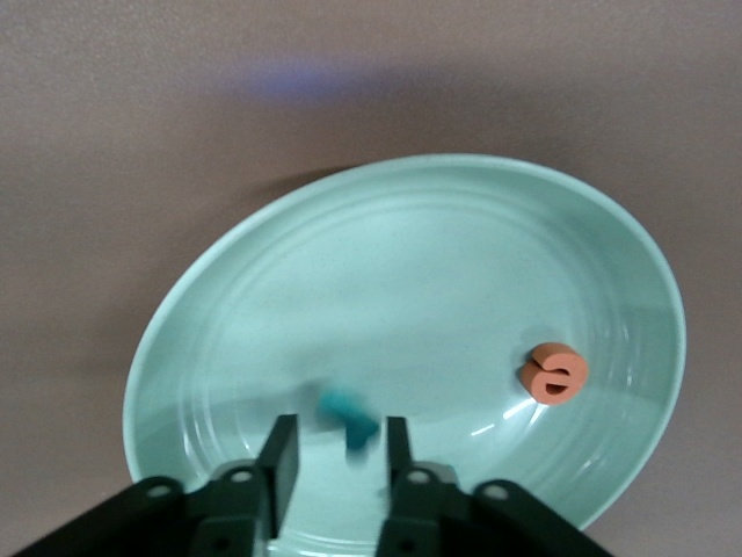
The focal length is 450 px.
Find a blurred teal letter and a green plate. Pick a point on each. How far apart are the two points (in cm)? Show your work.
Blurred teal letter: pixel (351, 419), depth ≈ 17.7 cm
Green plate: pixel (406, 267), depth ≈ 15.4 cm
Difference across the image ≈ 6.3 cm
Depth difference = 17.7 - 15.4 = 2.3 cm
Total distance = √(difference across the image² + depth difference²) = √(6.3² + 2.3²) = 6.7 cm
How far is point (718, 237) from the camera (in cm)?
17.4
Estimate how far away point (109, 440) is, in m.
0.173
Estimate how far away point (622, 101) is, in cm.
14.7
